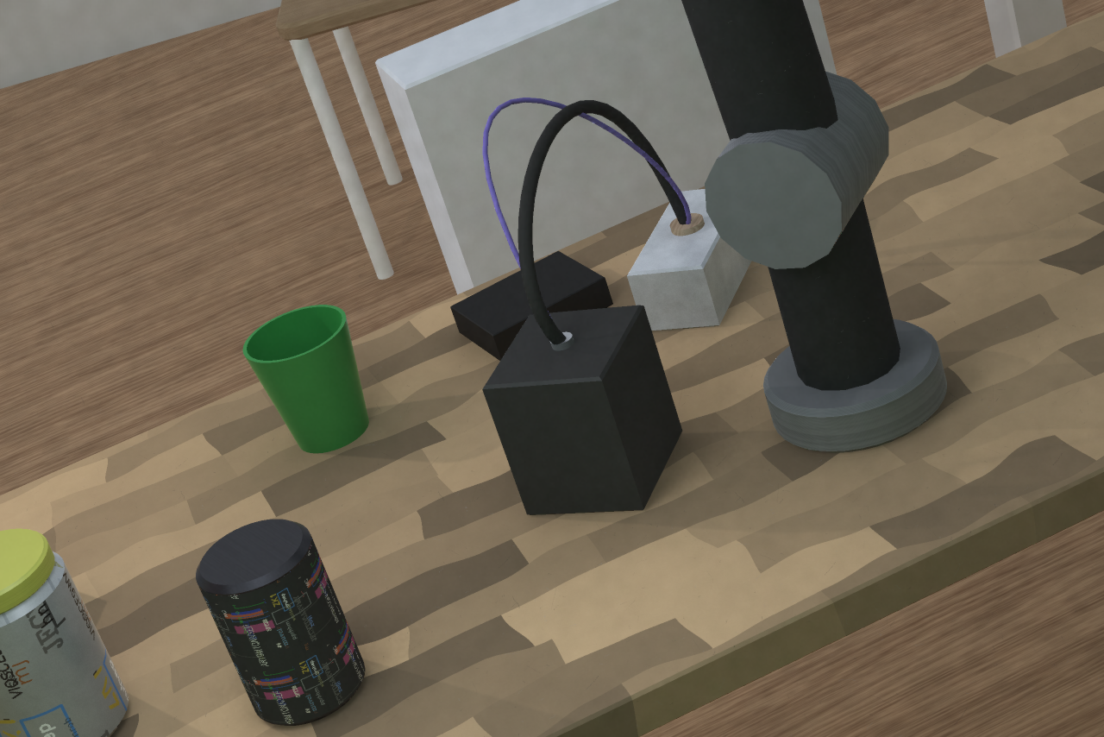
<question>Find the distance between the spot at (910, 462) and the camera. Answer in meters. Roughly is fine. Reply in plain English.</question>
<answer>Along the camera's viewing axis, the spot at (910, 462) is 1.4 meters out.</answer>
<question>Give me the depth of the can @ (281, 621). Answer in meters. Roughly is fine. Reply in plain English.</question>
<answer>The can @ (281, 621) has a depth from the camera of 1.3 meters.</answer>
<question>how far apart the spot at (1046, 329) and the can @ (281, 621)
Answer in meters. Roughly is fine. Reply in plain English.</question>
<answer>The can @ (281, 621) lies at a distance from the spot at (1046, 329) of about 0.6 meters.</answer>
<question>Range to the box @ (510, 306) in meters? Roughly is fine. Reply in plain English.</question>
<answer>The box @ (510, 306) appears at a camera distance of 1.7 meters.</answer>
<question>What's the z-distance of the cup @ (310, 375) from the camera in meters? Roughly is fine. Reply in plain English.</question>
<answer>The cup @ (310, 375) is at a depth of 1.6 meters.</answer>
<question>Can you tell how far the spot at (38, 654) is from the camera in meters? Roughly is fine. Reply in plain English.</question>
<answer>From where the picture was taken, the spot at (38, 654) is about 1.4 meters away.</answer>
